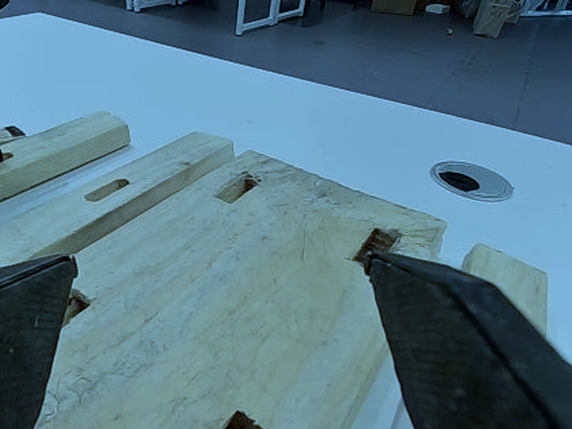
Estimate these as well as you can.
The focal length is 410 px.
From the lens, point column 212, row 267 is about 19 cm away.
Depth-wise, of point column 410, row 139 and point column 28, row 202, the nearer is point column 28, row 202.
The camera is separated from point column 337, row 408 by 14 cm.
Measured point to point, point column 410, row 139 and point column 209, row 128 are 19 cm apart.
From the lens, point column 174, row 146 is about 30 cm away.
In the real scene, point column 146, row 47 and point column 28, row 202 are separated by 39 cm, point to point.
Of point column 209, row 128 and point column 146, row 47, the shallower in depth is point column 209, row 128.
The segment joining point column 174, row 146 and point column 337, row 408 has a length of 22 cm.
